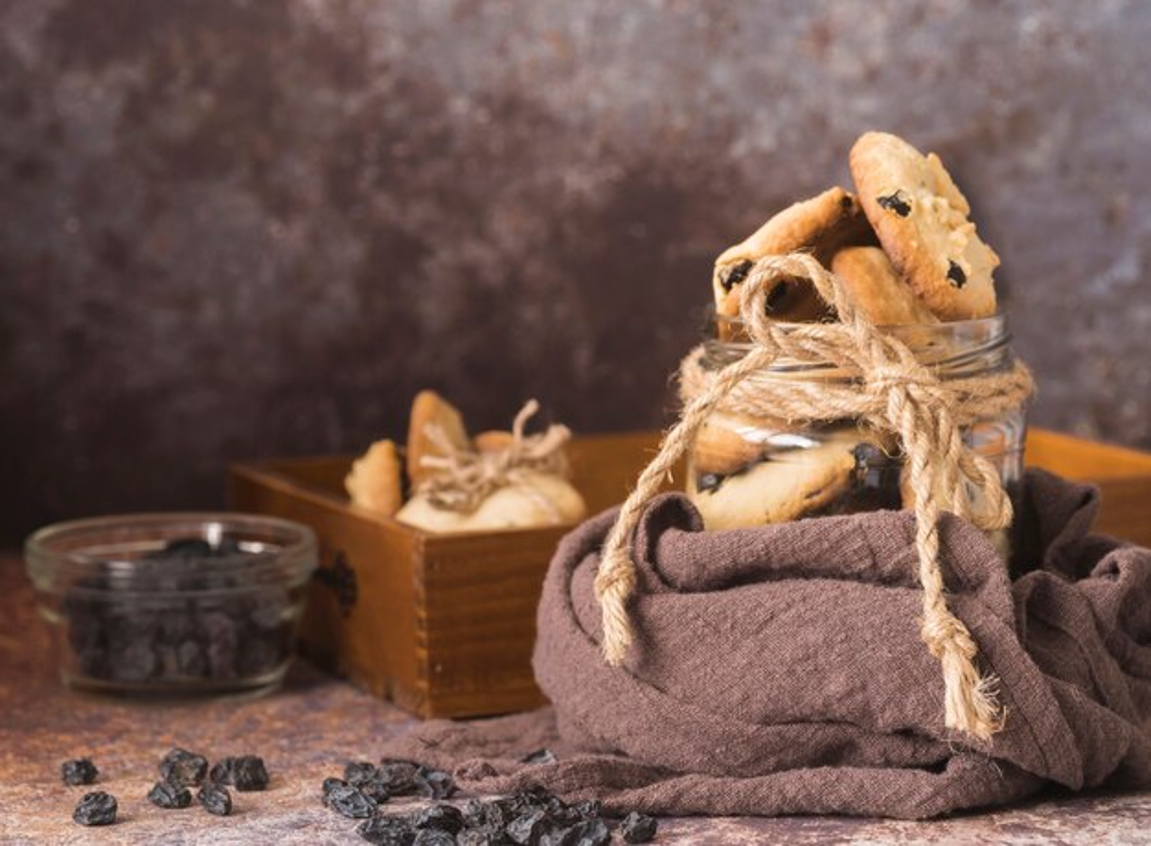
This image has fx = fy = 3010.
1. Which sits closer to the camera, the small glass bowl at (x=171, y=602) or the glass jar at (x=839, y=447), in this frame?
glass jar
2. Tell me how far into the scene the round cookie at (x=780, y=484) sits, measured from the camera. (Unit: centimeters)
83.0
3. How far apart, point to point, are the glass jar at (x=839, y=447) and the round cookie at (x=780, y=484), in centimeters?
1.9
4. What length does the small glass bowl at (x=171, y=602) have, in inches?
3.3
